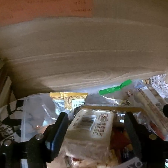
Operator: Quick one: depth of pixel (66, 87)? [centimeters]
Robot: 30.3 cm
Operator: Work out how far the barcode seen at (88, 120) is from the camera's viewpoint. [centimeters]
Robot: 15.2 cm
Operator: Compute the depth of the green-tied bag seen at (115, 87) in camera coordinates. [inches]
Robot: 9.3 in
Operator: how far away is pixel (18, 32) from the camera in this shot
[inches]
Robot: 7.5 in
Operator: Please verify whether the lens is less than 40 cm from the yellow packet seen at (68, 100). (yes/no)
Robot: yes
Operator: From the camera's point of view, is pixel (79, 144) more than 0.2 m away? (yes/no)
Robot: no
